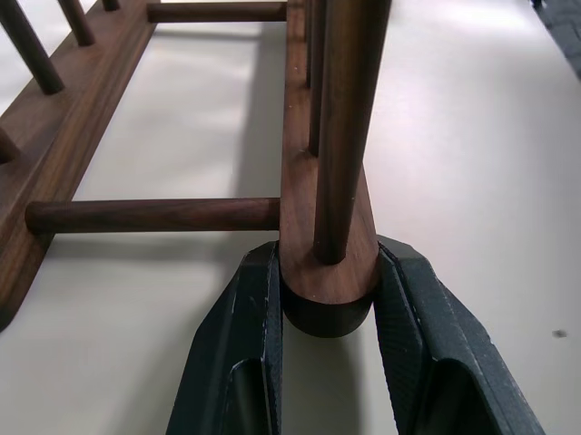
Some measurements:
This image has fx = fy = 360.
Question: If I'm looking through this camera, how far away is the point at (260, 164)?
Answer: Around 14 centimeters.

Question: Which lies at a shorter distance from the camera: the point at (184, 82) or the point at (100, 301)?
Answer: The point at (100, 301).

Question: How much distance lies between the point at (388, 131) and the point at (184, 82), point to point?
Answer: Around 10 centimeters.

Question: how far the point at (34, 299) from the point at (100, 301)
Answer: Around 2 centimeters.

Question: What depth does the camera see the point at (388, 131) at?
Answer: Around 15 centimeters.

Question: Can you tell how far the point at (34, 299) is from the camera?
Answer: Around 10 centimeters.

